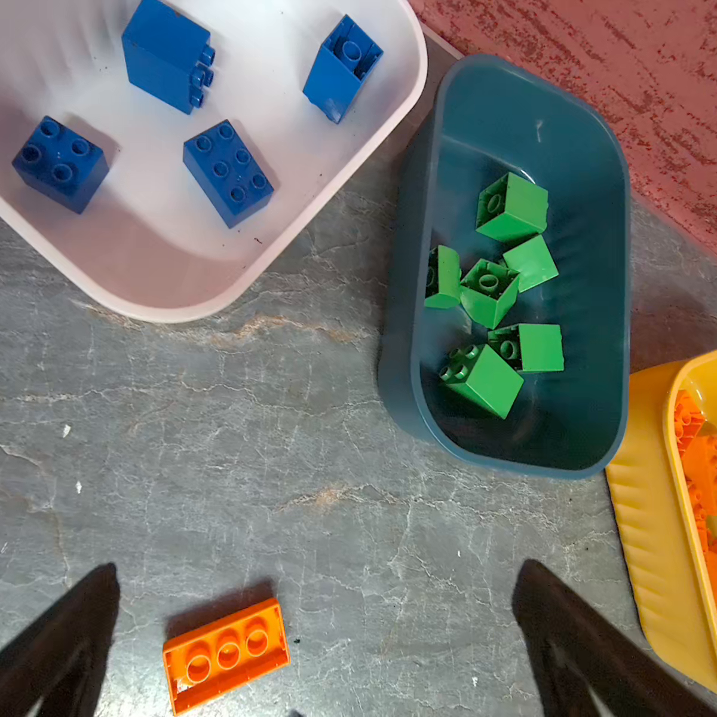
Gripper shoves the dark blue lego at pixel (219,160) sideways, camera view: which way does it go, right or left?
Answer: Left.
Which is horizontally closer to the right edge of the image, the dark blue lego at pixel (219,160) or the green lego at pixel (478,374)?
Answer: The green lego.
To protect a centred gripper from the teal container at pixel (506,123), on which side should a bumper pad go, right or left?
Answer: Right.
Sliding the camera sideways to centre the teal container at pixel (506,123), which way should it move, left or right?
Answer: Right.
